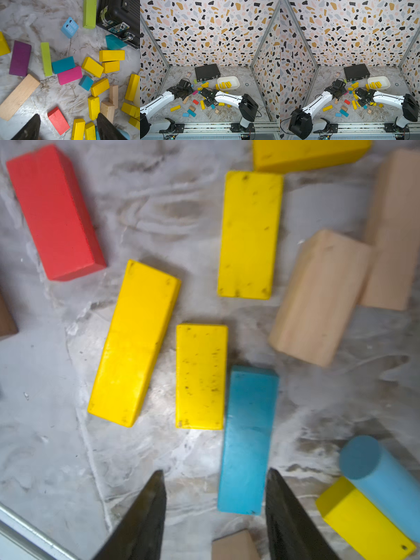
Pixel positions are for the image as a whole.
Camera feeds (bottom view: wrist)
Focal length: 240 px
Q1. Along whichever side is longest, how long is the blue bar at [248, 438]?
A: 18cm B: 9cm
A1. B

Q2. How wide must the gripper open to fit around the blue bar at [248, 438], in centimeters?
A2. 3cm

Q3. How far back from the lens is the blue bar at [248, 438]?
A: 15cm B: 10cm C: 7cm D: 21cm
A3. A

